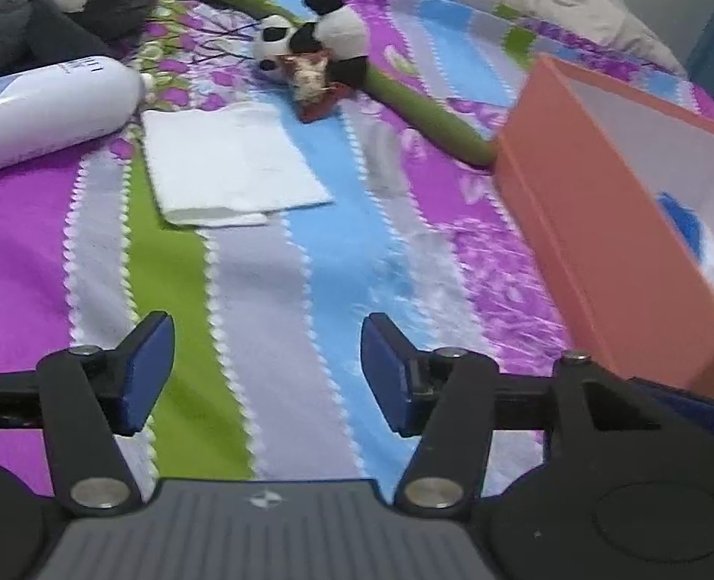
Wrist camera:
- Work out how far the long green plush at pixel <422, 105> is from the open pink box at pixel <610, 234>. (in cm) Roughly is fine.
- approximately 23 cm
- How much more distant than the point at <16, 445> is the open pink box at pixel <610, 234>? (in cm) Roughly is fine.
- approximately 15 cm
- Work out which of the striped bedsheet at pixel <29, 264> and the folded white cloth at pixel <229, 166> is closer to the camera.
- the striped bedsheet
